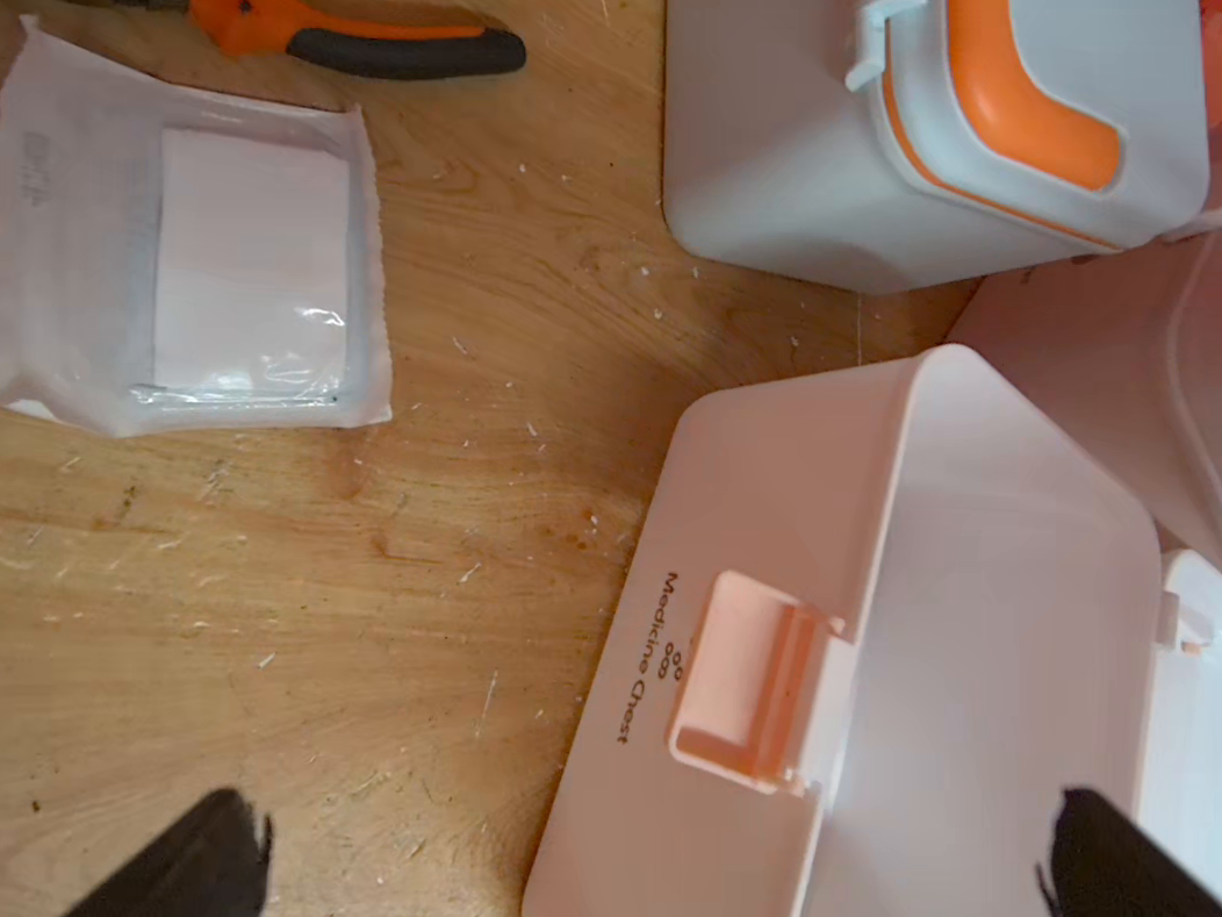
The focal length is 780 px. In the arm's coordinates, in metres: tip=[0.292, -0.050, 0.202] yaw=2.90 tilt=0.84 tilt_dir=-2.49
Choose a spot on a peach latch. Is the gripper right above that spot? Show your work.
Peach latch: at (759, 721)
Where the gripper would land: (319, 636)
Gap right in the picture ~ 0.086 m
Gap up in the picture ~ -0.014 m
Picture right, in the arm's axes = (cos(yaw), sin(yaw)) = (cos(2.90), sin(2.90)) = (-0.971, 0.239)
Picture up, in the arm's axes = (-sin(yaw), cos(yaw)) = (-0.239, -0.971)
Move = gap right * picture right + gap up * picture up = 0.086 * (-0.971, 0.239) + (-0.014) * (-0.239, -0.971) = (-0.080, 0.034) m
New position = tip + move = (0.292, -0.050) + (-0.080, 0.034) = (0.212, -0.016) m
Length of the move = sqrt((-0.080)**2 + 0.034**2) = 0.087 m
Lined up (within 0.02 m)? 0.087 >= 0.02, so no
